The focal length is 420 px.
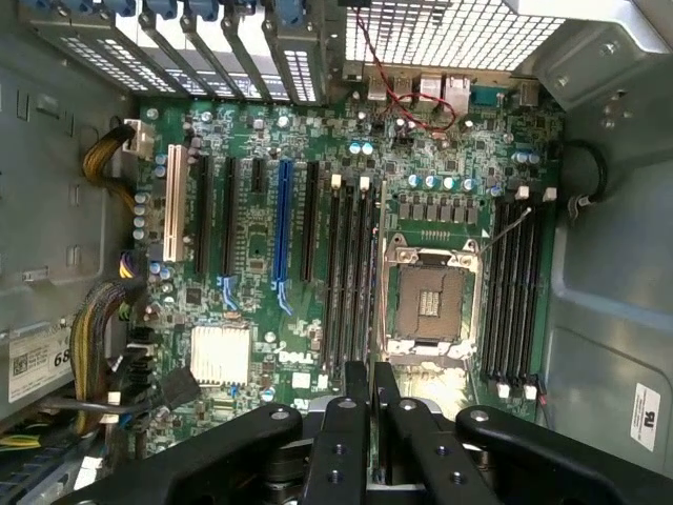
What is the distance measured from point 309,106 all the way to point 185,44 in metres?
0.109

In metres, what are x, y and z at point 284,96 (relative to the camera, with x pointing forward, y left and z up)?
(0.297, 0.037, 0.116)

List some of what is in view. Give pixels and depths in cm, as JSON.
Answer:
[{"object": "slot banks", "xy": [352, 273], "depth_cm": 31.7}]

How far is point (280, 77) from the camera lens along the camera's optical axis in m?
0.258

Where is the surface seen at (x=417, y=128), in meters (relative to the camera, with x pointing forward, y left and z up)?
(0.312, -0.062, 0.097)

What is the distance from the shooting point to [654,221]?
0.706 ft

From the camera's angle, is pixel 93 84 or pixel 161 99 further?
pixel 161 99

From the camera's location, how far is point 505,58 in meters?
0.255

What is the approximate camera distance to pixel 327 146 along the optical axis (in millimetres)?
315

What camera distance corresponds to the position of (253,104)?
1.030ft

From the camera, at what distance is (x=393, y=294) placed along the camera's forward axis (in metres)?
0.319

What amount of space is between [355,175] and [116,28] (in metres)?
0.174

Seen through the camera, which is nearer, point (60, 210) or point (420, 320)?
point (60, 210)

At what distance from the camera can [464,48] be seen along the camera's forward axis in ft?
0.801

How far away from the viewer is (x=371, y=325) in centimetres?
31.9

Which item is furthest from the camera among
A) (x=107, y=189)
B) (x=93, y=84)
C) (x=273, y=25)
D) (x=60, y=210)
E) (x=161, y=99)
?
(x=161, y=99)

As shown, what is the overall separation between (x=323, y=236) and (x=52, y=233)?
6.89 inches

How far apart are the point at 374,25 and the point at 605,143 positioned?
165mm
